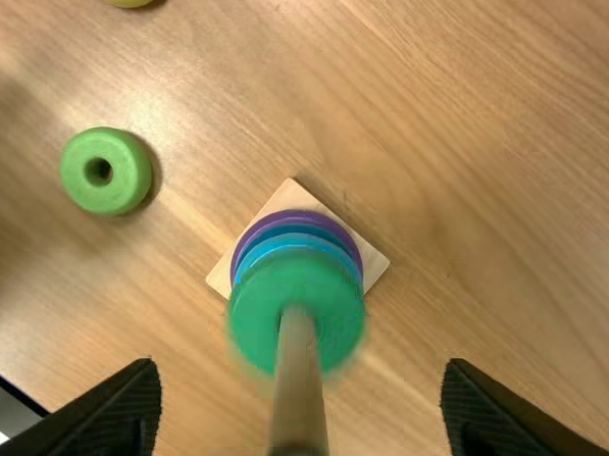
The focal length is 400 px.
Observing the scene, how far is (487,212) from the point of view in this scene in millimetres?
260

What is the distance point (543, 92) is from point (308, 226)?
17.5 centimetres

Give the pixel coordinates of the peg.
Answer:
[301, 408]

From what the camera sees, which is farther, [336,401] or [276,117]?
[336,401]

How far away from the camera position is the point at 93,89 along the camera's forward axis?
0.805 feet

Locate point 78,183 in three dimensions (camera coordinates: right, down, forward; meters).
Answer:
(-0.136, -0.027, 0.235)

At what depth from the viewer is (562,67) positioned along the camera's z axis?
9.70 inches

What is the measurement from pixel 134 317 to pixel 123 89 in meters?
0.150

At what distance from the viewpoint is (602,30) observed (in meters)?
0.243

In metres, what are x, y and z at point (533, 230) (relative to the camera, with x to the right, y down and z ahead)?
(0.152, 0.001, 0.263)

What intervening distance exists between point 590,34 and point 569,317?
18.3cm

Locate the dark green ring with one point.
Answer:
(254, 320)

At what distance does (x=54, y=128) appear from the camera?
0.249 meters

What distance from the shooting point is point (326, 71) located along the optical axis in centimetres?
24.6

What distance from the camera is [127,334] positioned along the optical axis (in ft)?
0.885

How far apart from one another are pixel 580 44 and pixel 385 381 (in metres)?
0.250

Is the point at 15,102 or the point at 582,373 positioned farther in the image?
the point at 582,373

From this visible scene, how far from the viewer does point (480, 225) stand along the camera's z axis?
0.859 feet
